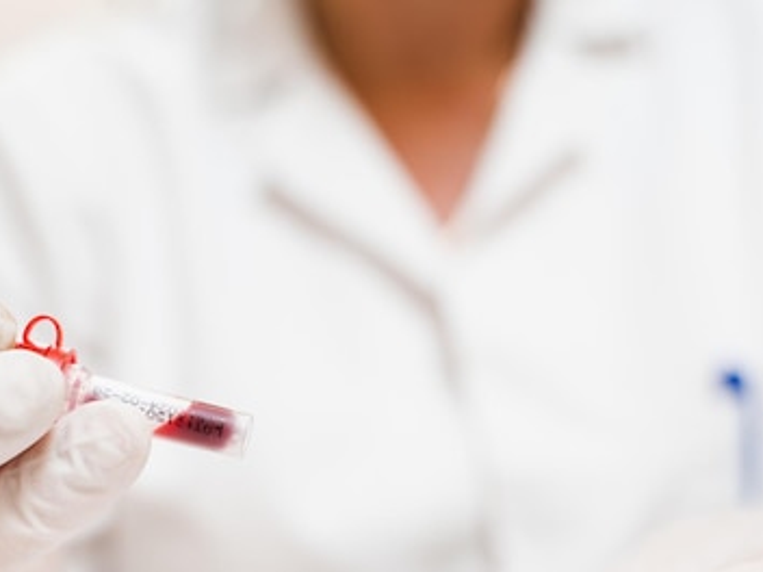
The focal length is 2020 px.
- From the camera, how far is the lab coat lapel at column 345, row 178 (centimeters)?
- 80.1 centimeters
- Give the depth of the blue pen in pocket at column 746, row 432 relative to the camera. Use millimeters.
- 790 millimeters
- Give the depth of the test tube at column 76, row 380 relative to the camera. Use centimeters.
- 55.3 centimeters
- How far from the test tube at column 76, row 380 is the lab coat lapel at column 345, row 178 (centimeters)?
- 27.5 centimeters
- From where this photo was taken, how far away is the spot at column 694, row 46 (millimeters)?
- 838 millimeters
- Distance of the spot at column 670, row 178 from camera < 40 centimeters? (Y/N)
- N
